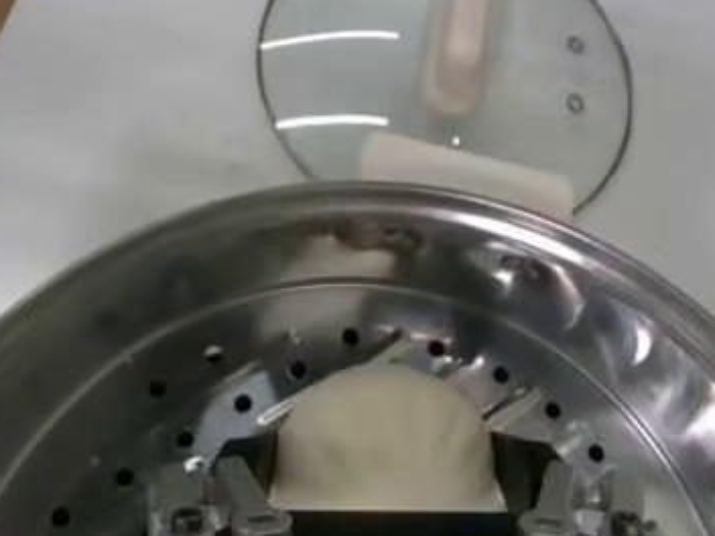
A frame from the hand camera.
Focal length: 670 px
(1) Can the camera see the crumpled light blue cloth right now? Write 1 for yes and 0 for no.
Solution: 0
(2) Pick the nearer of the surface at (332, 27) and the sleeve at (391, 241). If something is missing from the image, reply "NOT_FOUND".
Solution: NOT_FOUND
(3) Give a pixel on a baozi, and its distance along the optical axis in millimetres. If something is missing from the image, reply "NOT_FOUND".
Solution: (382, 437), 235 millimeters
